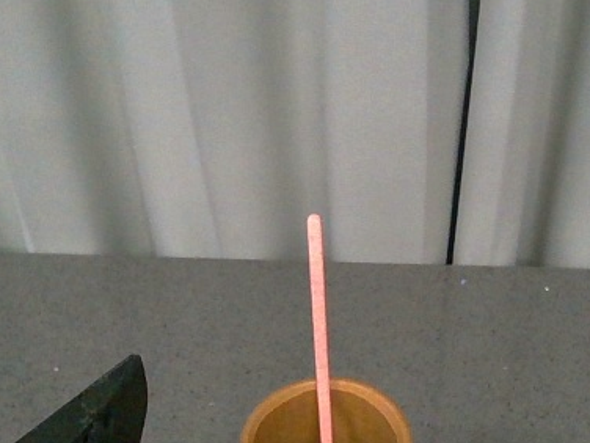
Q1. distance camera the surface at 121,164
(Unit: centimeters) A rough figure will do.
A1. roughly 68 cm

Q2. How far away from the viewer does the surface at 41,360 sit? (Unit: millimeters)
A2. roughly 542 mm

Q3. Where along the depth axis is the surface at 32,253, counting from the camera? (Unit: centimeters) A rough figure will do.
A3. roughly 70 cm

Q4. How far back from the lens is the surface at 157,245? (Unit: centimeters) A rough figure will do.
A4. roughly 69 cm

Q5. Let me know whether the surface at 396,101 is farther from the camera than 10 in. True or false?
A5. true

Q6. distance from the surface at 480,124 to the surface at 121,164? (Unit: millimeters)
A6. roughly 373 mm

